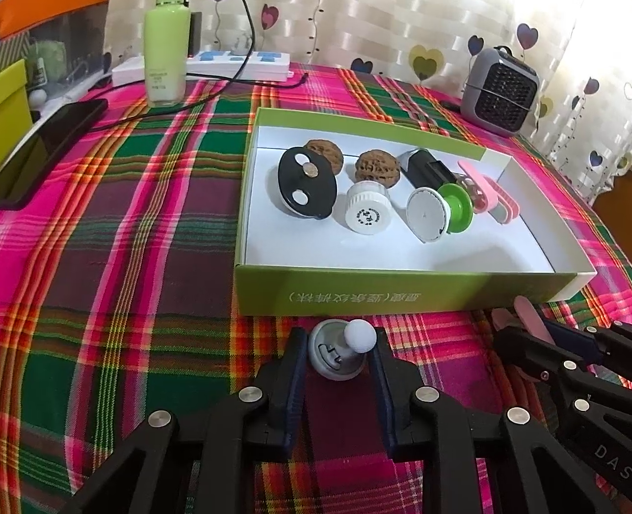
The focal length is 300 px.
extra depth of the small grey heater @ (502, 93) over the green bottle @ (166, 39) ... 13 cm
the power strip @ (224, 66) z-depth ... 31 cm
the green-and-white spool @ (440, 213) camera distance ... 16 cm
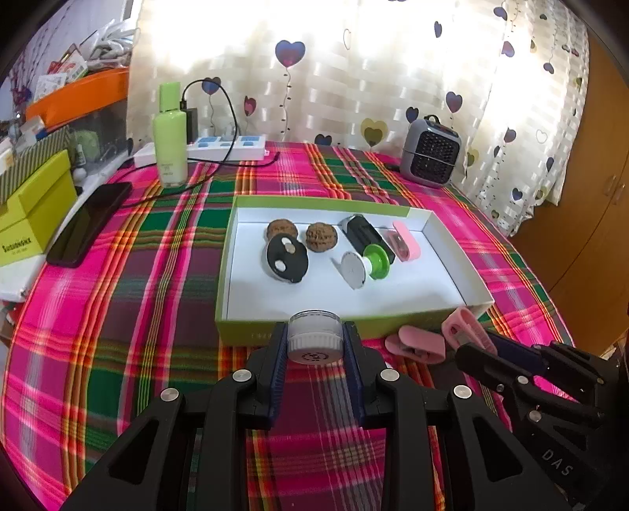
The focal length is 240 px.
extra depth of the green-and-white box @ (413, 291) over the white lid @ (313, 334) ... 12 cm
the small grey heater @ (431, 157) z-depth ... 39 cm
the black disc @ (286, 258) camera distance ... 20 cm
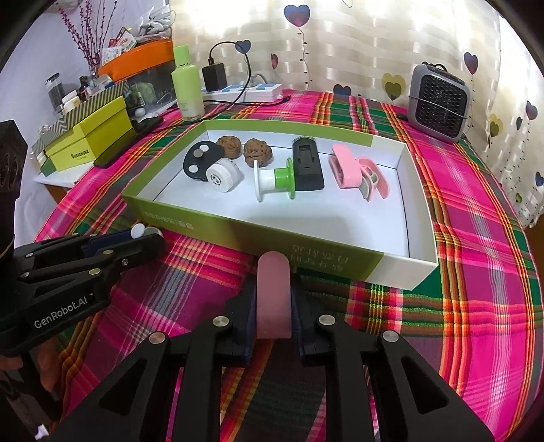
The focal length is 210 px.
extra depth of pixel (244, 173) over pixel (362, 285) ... 8 cm
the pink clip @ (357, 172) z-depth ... 16 cm
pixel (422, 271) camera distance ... 10 cm
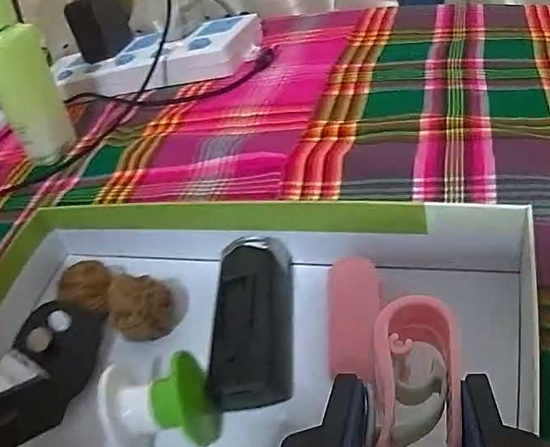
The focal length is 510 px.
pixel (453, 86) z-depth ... 30 cm
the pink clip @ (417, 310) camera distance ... 12 cm
